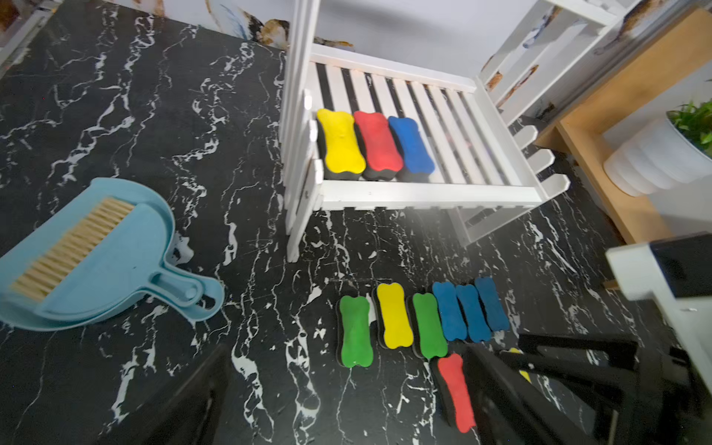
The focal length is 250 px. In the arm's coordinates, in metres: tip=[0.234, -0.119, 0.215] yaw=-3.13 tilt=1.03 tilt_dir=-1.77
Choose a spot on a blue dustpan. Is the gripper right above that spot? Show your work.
Blue dustpan: at (124, 271)
Going straight down, the gripper lands at: (285, 367)
Gap right in the image ~ -0.166 m
Gap up in the image ~ 0.076 m
Image right, in the arm's axes = (cos(yaw), sin(yaw)) = (cos(-3.13), sin(-3.13)) = (-1.000, -0.012)
Image up, in the arm's axes = (-sin(yaw), cos(yaw)) = (0.012, -1.000)
Move = gap right * image right + gap up * image up = -0.166 * (-1.000, -0.012) + 0.076 * (0.012, -1.000) = (0.167, -0.074) m
Goal = tip + move = (0.234, -0.119) + (0.167, -0.074) = (0.401, -0.193) m
Distance to move = sqrt(0.167**2 + (-0.074)**2) = 0.183 m
Lined up (within 0.02 m)? 0.183 >= 0.02, so no
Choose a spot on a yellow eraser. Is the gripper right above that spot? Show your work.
Yellow eraser: at (391, 295)
Going straight down, the gripper lands at: (285, 367)
Gap right in the image ~ 0.122 m
Gap up in the image ~ 0.076 m
Image right, in the arm's axes = (cos(yaw), sin(yaw)) = (cos(-3.13), sin(-3.13)) = (-1.000, -0.012)
Image up, in the arm's axes = (-sin(yaw), cos(yaw)) = (0.012, -1.000)
Move = gap right * image right + gap up * image up = 0.122 * (-1.000, -0.012) + 0.076 * (0.012, -1.000) = (-0.121, -0.077) m
Goal = tip + move = (0.234, -0.119) + (-0.121, -0.077) = (0.113, -0.196) m
Distance to move = sqrt((-0.121)**2 + (-0.077)**2) = 0.143 m
Lined up (within 0.02 m)? 0.143 >= 0.02, so no
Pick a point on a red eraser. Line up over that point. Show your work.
Red eraser: at (384, 158)
Going straight down, the gripper lands at: (285, 367)
Gap right in the image ~ 0.054 m
Gap up in the image ~ 0.158 m
Image right, in the arm's axes = (cos(yaw), sin(yaw)) = (cos(-3.13), sin(-3.13)) = (-1.000, -0.012)
Image up, in the arm's axes = (-sin(yaw), cos(yaw)) = (0.012, -1.000)
Move = gap right * image right + gap up * image up = 0.054 * (-1.000, -0.012) + 0.158 * (0.012, -1.000) = (-0.052, -0.159) m
Goal = tip + move = (0.234, -0.119) + (-0.052, -0.159) = (0.182, -0.278) m
Distance to move = sqrt((-0.052)**2 + (-0.159)**2) = 0.167 m
Lined up before moving (within 0.02 m)? 0.167 >= 0.02, so no
